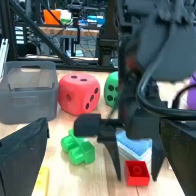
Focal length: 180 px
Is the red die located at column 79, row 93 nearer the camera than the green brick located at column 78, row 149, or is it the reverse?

The green brick, by the look of it.

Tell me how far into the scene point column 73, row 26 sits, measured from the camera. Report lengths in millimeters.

1526 mm.

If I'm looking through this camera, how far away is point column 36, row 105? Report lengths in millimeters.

Around 364 mm.

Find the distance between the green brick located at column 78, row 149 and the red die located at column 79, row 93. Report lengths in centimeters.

Somewhere around 14 cm.

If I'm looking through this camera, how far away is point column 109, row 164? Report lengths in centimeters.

31 cm, roughly.

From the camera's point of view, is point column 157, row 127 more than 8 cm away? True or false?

True

